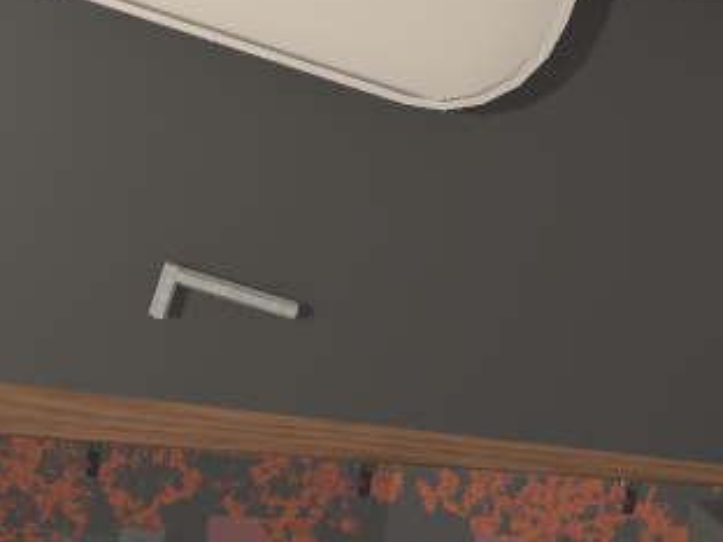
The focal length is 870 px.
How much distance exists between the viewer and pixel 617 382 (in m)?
0.287

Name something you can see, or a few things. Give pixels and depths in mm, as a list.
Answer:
- hex key [215,287]: 247 mm

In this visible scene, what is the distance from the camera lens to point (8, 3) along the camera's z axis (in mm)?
219

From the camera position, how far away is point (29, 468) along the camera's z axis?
0.918 m

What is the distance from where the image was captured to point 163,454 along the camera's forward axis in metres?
0.948

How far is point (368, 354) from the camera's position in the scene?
0.878 feet

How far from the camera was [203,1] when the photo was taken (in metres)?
0.229

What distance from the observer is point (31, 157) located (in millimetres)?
231
